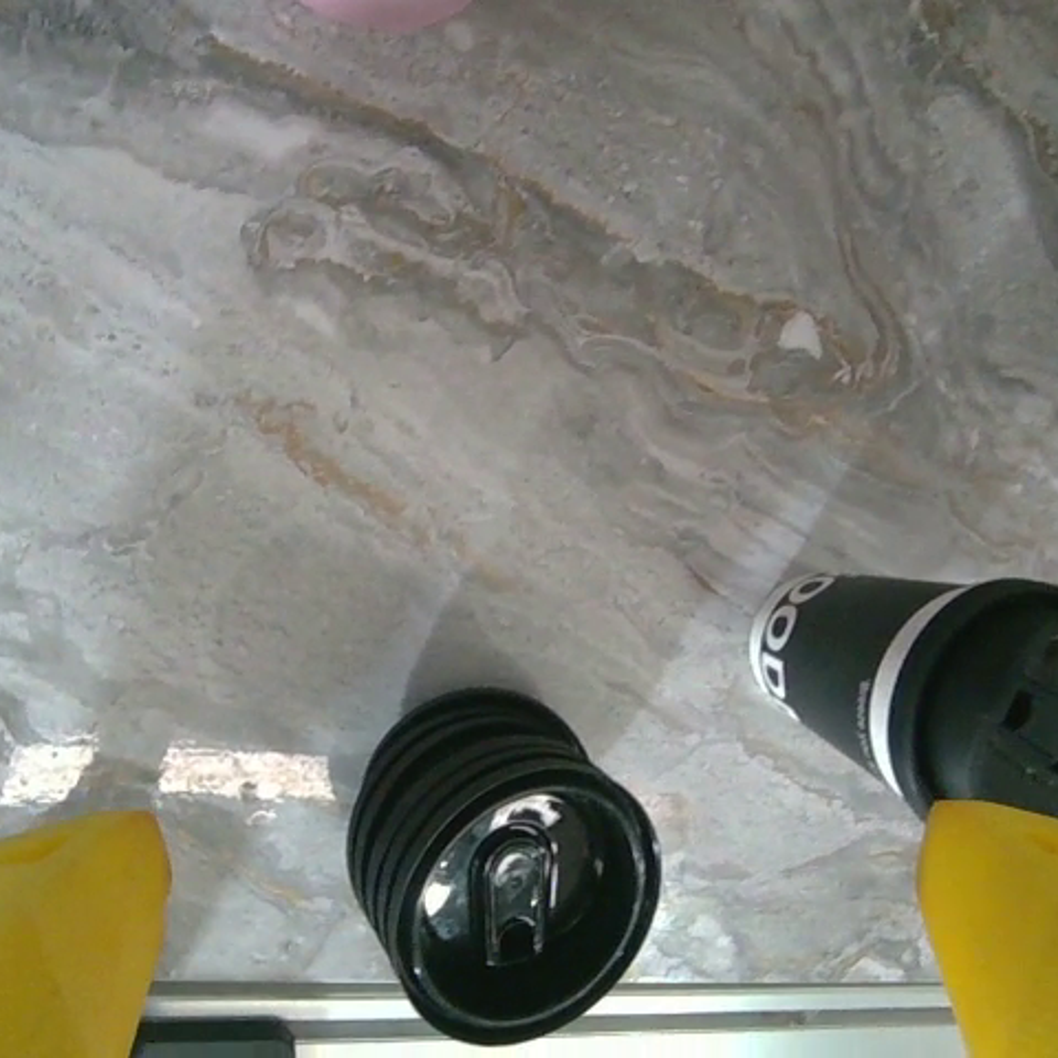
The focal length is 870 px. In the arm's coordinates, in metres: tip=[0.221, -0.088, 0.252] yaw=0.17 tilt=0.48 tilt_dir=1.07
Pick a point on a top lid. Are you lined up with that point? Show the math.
Top lid: pixel (1032, 715)
Going straight down, the gripper lands at: (341, 578)
Offset right in the image ≈ 0.191 m
Offset up in the image ≈ -0.034 m
Image right, in the arm's axes = (cos(yaw), sin(yaw)) = (cos(0.17), sin(0.17)) = (0.986, 0.169)
Image up, in the arm's axes = (-sin(yaw), cos(yaw)) = (-0.169, 0.986)
Move = offset right × image right + offset up × image up = 0.191 × (0.986, 0.169) + (-0.034) × (-0.169, 0.986) = (0.194, -0.001) m
New position = tip + move = (0.221, -0.088) + (0.194, -0.001) = (0.415, -0.089) m
Length of the move = √(0.194² + (-0.001)²) = 0.194 m
Lined up (within 0.02 m)? 0.194 ≥ 0.02, so no
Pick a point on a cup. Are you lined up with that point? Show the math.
Cup: pixel (979, 693)
Going straight down, the gripper lands at: (341, 578)
Offset right in the image ≈ 0.172 m
Offset up in the image ≈ -0.025 m
Image right, in the arm's axes = (cos(yaw), sin(yaw)) = (cos(0.17), sin(0.17)) = (0.986, 0.169)
Image up, in the arm's axes = (-sin(yaw), cos(yaw)) = (-0.169, 0.986)
Move = offset right × image right + offset up × image up = 0.172 × (0.986, 0.169) + (-0.025) × (-0.169, 0.986) = (0.174, 0.004) m
New position = tip + move = (0.221, -0.088) + (0.174, 0.004) = (0.395, -0.084) m
Length of the move = √(0.174² + 0.004²) = 0.174 m
Lined up (within 0.02 m)? 0.174 ≥ 0.02, so no
